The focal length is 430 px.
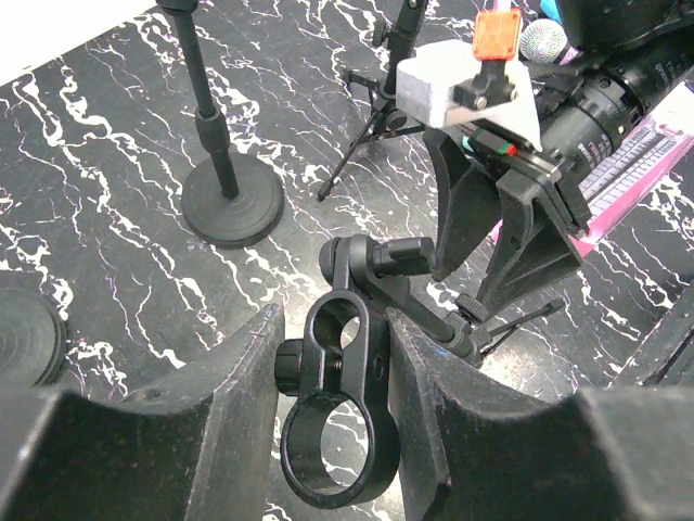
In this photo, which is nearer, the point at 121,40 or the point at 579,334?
the point at 579,334

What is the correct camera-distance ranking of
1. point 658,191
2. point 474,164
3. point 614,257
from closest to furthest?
point 474,164
point 614,257
point 658,191

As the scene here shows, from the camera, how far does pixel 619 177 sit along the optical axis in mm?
355

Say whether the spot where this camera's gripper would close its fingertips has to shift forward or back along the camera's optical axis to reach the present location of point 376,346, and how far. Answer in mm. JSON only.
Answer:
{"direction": "back", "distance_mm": 27}

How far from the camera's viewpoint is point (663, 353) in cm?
45.7

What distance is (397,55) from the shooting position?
376 millimetres

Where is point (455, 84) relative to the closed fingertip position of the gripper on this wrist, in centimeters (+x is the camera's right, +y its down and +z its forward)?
(5.3, -9.6, 3.4)

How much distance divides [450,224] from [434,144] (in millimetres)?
62

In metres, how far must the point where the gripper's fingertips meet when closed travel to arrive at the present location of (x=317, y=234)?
0.318

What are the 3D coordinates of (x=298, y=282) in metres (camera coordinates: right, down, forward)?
(-0.042, 0.019, 0.443)

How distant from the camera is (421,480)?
8.2 cm

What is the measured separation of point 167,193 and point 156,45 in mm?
212

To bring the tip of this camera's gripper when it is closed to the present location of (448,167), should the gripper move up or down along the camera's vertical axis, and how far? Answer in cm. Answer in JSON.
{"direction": "up", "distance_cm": 8.1}

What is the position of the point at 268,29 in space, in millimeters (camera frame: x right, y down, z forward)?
(-92, -306, 550)

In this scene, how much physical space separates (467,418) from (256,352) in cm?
5.7

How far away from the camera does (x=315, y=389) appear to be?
119 millimetres

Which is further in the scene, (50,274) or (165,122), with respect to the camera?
(165,122)

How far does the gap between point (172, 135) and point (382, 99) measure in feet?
0.799

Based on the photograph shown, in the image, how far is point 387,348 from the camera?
0.421 feet

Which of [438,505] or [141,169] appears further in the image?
[141,169]

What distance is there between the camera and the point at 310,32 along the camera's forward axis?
1.823 feet

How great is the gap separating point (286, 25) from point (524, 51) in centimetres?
31.5

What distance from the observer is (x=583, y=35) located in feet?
0.707

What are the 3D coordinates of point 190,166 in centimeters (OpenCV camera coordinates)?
(-16.7, -11.0, 47.7)

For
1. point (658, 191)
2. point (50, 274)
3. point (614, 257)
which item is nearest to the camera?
point (50, 274)

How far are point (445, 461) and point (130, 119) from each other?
0.535 m

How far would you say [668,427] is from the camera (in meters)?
0.032
